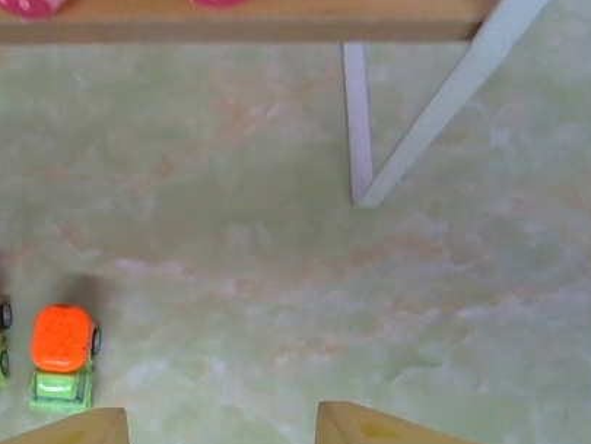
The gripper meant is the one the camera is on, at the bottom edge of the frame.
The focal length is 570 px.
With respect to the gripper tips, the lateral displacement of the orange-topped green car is 7 cm left.
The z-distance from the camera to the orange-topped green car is 25 cm.
